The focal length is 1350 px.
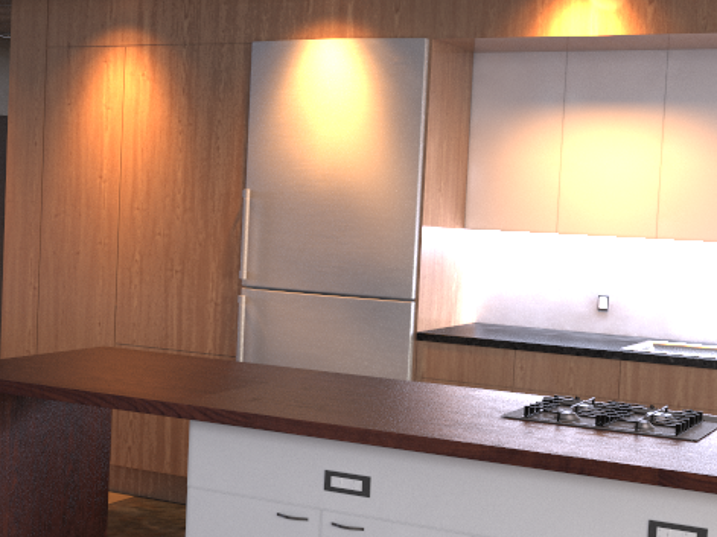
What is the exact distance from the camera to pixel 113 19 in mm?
7210

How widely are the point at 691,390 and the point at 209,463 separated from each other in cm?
241

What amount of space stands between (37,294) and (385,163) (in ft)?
7.45

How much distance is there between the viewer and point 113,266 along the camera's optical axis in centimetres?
725

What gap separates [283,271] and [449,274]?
0.84m

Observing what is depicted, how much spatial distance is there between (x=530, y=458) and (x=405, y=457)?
18.1 inches

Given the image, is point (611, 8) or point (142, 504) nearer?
point (611, 8)

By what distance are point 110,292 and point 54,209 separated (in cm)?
60

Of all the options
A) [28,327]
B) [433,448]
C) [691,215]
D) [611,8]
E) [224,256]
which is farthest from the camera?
[28,327]

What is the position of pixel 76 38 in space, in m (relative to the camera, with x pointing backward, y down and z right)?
(-7.32, -1.26, -1.55)

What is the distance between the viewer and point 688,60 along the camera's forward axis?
6467 millimetres

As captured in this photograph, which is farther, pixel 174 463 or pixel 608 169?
pixel 174 463

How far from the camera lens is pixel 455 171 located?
6.81m

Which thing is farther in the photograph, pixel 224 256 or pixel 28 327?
pixel 28 327

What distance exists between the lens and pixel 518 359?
6283 mm

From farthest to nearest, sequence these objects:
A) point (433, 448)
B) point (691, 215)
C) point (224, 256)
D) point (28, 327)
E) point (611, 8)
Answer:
point (28, 327)
point (224, 256)
point (691, 215)
point (611, 8)
point (433, 448)

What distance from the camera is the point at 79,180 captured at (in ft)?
24.1

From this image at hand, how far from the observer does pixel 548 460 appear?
3.91 meters

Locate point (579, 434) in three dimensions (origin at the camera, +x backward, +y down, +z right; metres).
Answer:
(-4.27, 0.52, 0.69)

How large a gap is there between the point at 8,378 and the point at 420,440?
164 centimetres

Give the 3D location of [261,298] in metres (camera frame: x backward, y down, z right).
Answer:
(-6.80, 0.15, -0.49)

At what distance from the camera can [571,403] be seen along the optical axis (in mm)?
4875

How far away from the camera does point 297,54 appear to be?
6.67m
